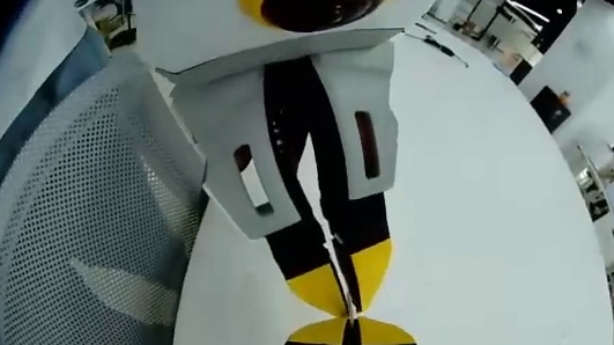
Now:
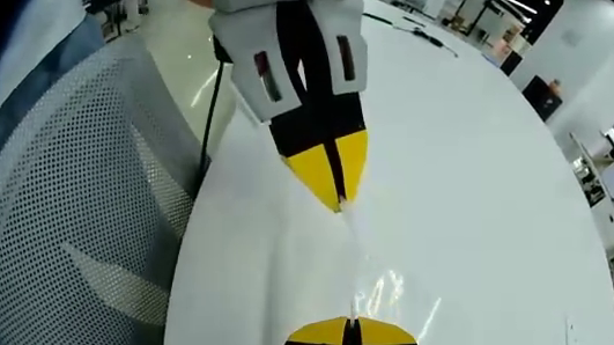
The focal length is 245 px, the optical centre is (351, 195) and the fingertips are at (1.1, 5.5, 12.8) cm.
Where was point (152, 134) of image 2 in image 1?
[155, 158]
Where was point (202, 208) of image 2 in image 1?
[211, 220]
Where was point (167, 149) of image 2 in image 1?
[172, 169]
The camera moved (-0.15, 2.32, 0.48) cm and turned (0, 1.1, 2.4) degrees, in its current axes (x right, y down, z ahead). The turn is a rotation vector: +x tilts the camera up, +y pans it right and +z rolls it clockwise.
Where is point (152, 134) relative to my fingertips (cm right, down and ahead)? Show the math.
Match in image 1: (155, 158)
Lens distortion: too large to triangulate
Estimated depth ≈ 15.5 cm
Right of the camera ≈ -17.3 cm
Down from the camera ≈ -5.3 cm
From the fingertips = (right, down, depth) - fingertips = (-17.3, -5.3, 15.5) - (1.1, 5.5, 12.8) = (-18.4, -10.8, 2.7) cm
Would closing now pinch that exact spot? no
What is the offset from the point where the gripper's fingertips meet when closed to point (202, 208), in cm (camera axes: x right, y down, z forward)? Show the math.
Match in image 1: (211, 220)
Lens distortion: too large to triangulate
Estimated depth ≈ 19.2 cm
Right of the camera ≈ -13.4 cm
Down from the camera ≈ 1.2 cm
From the fingertips = (right, down, depth) - fingertips = (-13.4, 1.2, 19.2) - (1.1, 5.5, 12.8) = (-14.5, -4.3, 6.4) cm
Would closing now pinch that exact spot? no
